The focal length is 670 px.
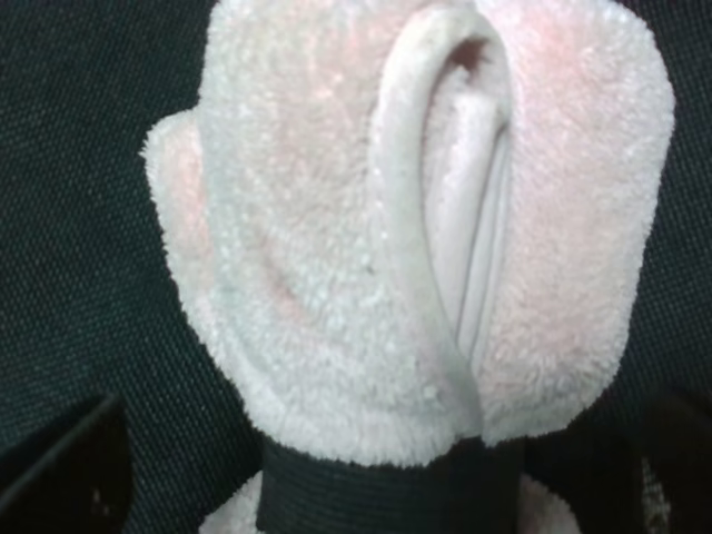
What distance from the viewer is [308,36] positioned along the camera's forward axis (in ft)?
0.33

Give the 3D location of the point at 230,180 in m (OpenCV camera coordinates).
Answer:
(-0.020, -0.013, 0.108)

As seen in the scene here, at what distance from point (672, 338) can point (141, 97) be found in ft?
0.49

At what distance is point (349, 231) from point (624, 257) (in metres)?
0.05

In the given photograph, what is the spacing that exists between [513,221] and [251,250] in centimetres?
4.1

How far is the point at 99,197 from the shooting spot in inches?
6.87

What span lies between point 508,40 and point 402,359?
5.0 cm

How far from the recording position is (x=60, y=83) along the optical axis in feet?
0.56

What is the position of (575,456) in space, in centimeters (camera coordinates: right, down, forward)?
(5.9, 5.2, 18.3)

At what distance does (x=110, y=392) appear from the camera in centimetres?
17.9

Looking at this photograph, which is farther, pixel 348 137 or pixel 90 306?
pixel 90 306

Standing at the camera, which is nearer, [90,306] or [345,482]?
[345,482]

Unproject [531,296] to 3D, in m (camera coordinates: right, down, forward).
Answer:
(0.028, 0.005, 0.110)

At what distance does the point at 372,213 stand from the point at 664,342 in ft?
0.38

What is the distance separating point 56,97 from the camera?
17.2 cm

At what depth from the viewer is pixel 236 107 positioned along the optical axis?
0.11 meters

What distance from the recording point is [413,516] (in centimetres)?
11.9

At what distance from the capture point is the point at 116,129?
0.567 ft

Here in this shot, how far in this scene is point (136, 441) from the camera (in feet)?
0.59

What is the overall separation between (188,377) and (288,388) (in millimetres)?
74

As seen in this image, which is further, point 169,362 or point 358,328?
point 169,362
